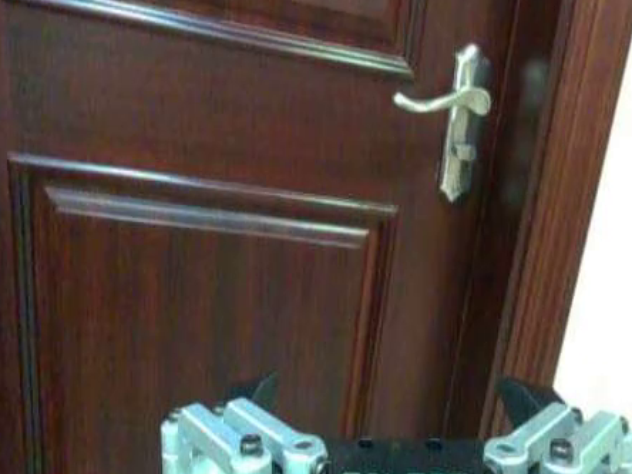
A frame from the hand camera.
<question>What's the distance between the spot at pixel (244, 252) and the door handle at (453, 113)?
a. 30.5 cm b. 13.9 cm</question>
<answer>a</answer>
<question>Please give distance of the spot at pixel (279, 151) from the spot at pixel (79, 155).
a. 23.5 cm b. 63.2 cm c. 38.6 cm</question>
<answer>a</answer>
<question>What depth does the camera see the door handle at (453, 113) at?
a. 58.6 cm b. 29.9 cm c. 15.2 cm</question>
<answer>a</answer>
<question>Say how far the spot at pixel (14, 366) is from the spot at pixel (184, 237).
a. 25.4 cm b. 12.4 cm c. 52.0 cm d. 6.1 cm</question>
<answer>a</answer>
